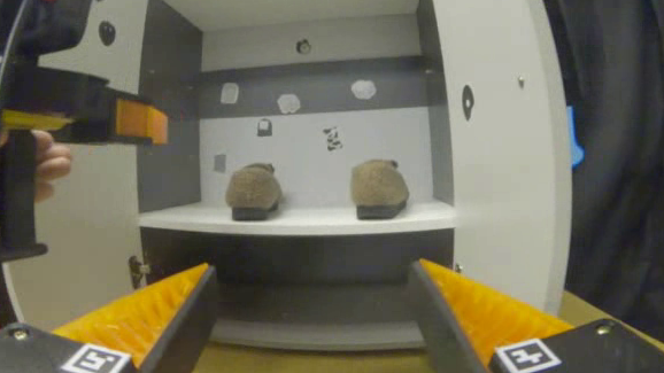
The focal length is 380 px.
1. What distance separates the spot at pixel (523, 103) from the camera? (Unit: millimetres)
246 millimetres
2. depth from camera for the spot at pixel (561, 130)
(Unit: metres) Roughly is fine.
0.21 metres
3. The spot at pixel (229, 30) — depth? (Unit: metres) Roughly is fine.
0.74 metres
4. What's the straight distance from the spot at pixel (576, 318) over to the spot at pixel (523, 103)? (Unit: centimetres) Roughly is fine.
69 centimetres
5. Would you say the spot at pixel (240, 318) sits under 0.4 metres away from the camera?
no
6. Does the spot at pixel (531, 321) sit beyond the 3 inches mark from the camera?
yes
